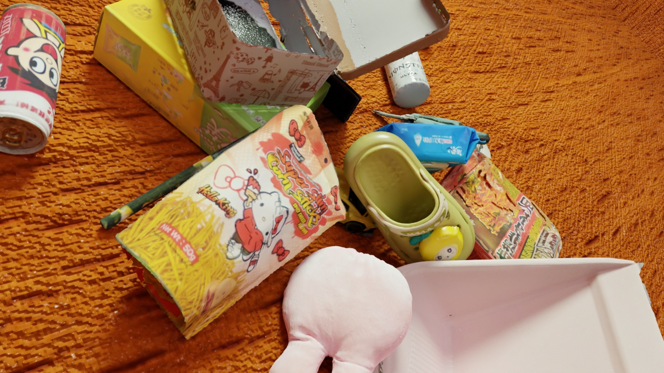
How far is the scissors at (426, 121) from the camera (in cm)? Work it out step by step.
Opposite edges: (374, 110), (488, 142)
True size across the view ≈ 17.1 cm
Size in pixels = √((488 - 374)² + (142 - 110)²) = 118 px
Focal length ≈ 480 px
Distance from the camera = focal length × true size / size in pixels = 480 × 17.1 / 118 = 69.6 cm
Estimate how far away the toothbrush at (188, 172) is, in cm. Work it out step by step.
Opposite edges: (100, 224), (257, 129)
True size across the view ≈ 16.6 cm
Size in pixels = √((257 - 100)² + (224 - 129)²) = 184 px
Distance from the camera = focal length × true size / size in pixels = 480 × 16.6 / 184 = 43.3 cm
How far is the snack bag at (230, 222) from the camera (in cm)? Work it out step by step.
Opposite edges: (147, 290), (328, 148)
True size across the view ≈ 20.2 cm
Size in pixels = √((328 - 147)² + (290 - 148)²) = 230 px
Distance from the camera = focal length × true size / size in pixels = 480 × 20.2 / 230 = 42.2 cm
